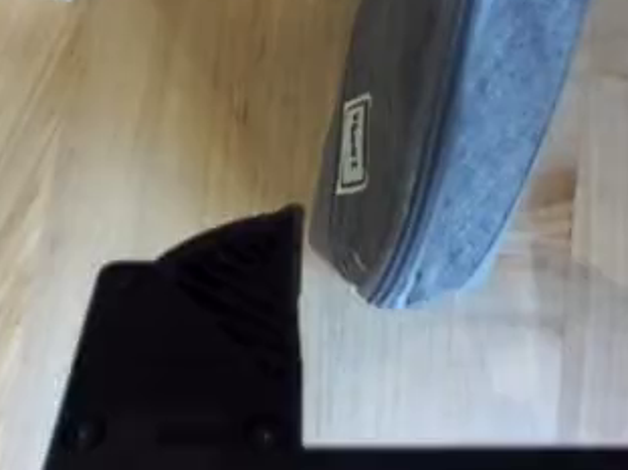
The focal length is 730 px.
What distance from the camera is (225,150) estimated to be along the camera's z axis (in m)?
0.328

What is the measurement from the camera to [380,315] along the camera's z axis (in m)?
0.315

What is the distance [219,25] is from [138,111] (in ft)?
0.180

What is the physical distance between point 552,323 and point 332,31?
0.160m

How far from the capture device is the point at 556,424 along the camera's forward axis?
0.999 ft

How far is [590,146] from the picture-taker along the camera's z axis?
0.316 metres

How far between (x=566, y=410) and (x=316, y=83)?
6.87 inches

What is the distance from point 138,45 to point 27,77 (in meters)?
0.054

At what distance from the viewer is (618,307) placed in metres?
0.308

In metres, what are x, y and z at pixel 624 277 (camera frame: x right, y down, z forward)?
(0.129, 0.017, 0.309)

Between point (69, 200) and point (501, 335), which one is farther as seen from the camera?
point (69, 200)

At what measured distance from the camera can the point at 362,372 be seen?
31.3 centimetres

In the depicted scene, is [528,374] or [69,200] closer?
[528,374]

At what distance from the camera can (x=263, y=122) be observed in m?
0.328

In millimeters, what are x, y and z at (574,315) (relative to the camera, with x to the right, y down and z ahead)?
(108, 33, 309)

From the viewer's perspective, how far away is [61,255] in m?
0.328

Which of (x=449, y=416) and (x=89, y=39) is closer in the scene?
(x=449, y=416)

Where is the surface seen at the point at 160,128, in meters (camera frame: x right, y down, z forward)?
(-0.070, -0.049, 0.331)

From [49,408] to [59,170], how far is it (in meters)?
0.105

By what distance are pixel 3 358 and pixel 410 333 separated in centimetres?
17.9

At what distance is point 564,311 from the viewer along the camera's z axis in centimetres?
30.9
